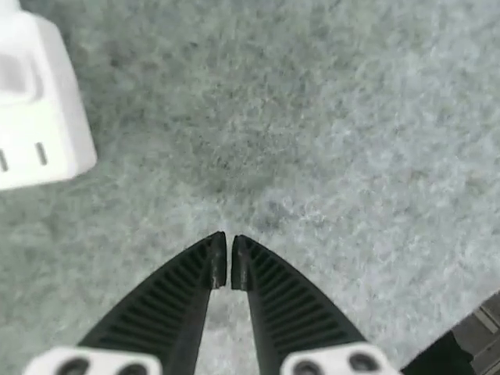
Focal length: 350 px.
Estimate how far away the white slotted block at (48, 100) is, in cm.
12.1
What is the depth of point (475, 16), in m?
0.142
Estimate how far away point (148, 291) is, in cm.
9.7
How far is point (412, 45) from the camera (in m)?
0.144
